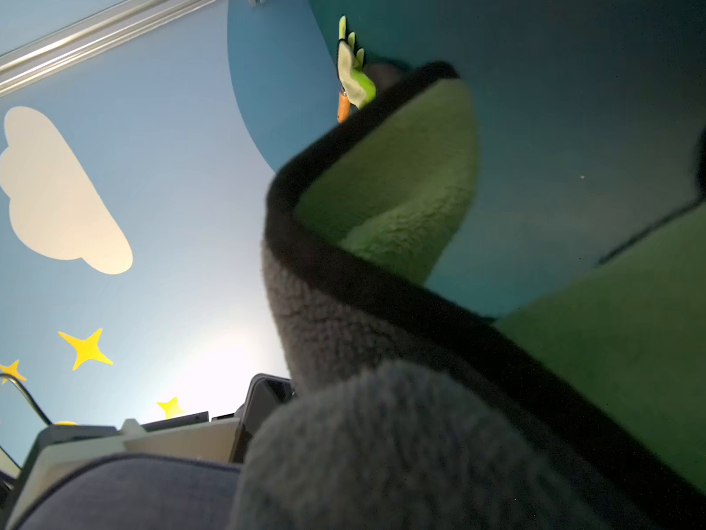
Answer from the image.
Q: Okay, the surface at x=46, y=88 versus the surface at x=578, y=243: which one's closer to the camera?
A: Should be the surface at x=578, y=243.
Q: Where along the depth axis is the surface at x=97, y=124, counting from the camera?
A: Close to 518 millimeters.
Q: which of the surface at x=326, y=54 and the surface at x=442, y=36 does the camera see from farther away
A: The surface at x=326, y=54 is deeper.
